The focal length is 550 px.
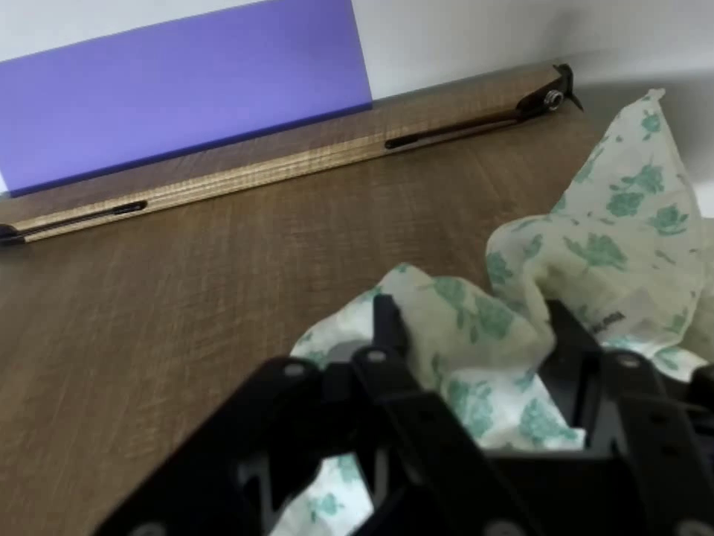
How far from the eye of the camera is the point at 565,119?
0.33m

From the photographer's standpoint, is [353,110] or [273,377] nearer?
[273,377]

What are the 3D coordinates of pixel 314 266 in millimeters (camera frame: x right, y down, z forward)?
(-21, -1, 272)

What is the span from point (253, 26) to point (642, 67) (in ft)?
0.86

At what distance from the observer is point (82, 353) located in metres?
0.26

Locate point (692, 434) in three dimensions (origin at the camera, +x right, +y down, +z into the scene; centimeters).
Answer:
(5.8, 2.9, 9.2)

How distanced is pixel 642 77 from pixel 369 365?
34.8cm

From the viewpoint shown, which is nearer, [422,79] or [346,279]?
[346,279]

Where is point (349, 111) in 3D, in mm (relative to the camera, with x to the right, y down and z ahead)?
(-5, -107, 372)

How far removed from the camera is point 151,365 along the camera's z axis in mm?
244

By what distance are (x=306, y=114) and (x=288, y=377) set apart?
0.29 m

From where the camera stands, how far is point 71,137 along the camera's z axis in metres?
0.37

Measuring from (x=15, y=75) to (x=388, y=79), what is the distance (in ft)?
0.80

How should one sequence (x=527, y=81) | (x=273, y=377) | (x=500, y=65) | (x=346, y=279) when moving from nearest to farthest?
(x=273, y=377) < (x=346, y=279) < (x=527, y=81) < (x=500, y=65)

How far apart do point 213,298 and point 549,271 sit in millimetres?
168

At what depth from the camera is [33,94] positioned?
14.39 inches

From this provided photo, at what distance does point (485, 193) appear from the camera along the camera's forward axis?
11.26 inches

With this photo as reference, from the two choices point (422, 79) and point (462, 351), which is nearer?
point (462, 351)

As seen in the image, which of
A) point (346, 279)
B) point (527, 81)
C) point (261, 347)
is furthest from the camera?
point (527, 81)

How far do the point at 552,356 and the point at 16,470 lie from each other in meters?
0.21

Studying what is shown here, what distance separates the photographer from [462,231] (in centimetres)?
26.6

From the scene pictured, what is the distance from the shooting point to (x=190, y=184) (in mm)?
340

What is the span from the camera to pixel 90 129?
373mm
